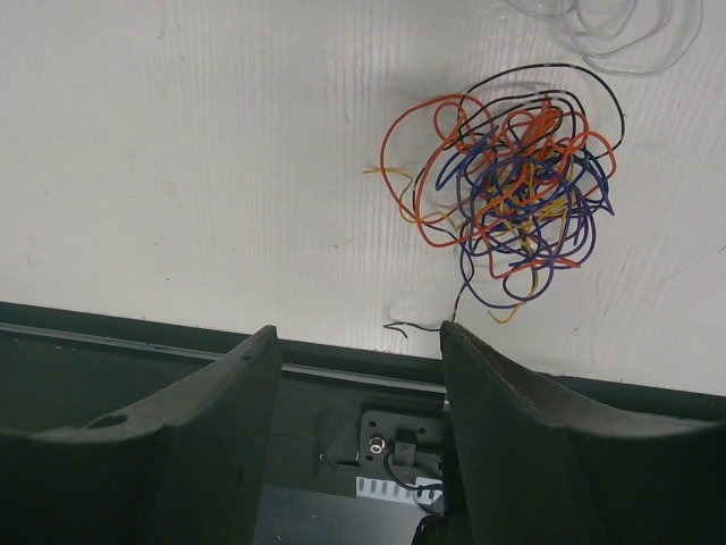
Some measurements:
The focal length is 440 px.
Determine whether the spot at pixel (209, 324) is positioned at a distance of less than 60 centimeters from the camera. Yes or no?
yes

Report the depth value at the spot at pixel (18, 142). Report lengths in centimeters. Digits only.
30.0

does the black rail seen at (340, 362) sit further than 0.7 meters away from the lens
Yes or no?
no

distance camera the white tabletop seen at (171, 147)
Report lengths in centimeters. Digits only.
28.7

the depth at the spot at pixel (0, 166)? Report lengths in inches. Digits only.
12.2

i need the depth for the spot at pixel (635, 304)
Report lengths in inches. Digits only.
11.5

